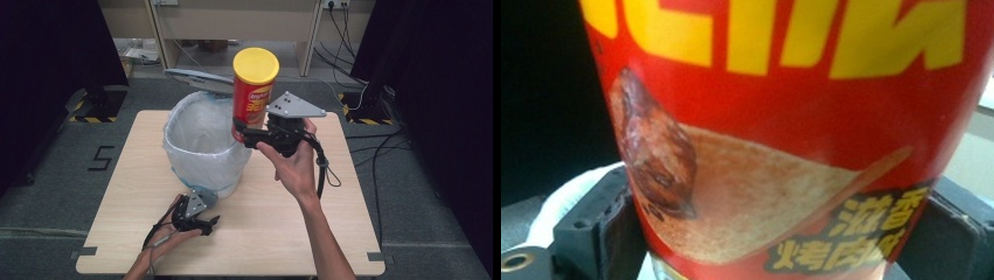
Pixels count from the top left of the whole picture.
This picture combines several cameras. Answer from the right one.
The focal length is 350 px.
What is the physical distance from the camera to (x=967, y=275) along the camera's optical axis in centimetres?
7.0

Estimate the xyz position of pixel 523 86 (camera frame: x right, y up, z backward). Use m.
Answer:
(-0.704, 0.167, -1.078)

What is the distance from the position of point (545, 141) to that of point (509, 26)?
397 mm

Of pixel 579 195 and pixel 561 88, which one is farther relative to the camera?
pixel 561 88

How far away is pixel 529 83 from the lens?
1.087 metres

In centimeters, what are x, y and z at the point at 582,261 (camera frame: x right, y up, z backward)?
(-3.2, -2.4, -6.6)

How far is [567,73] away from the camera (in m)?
1.150

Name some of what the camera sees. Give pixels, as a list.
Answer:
- can (773, 125)

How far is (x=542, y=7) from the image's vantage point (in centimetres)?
101.4

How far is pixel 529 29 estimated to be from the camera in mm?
1019

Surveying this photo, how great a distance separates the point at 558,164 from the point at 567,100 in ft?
0.837

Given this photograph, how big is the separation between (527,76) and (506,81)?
5.9 centimetres

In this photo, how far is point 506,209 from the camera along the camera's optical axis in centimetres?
129.7

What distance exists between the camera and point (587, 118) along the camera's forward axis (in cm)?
126.5

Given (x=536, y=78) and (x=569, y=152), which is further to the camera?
(x=569, y=152)

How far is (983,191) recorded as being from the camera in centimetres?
143.2

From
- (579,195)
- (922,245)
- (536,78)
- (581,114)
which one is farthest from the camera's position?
(581,114)
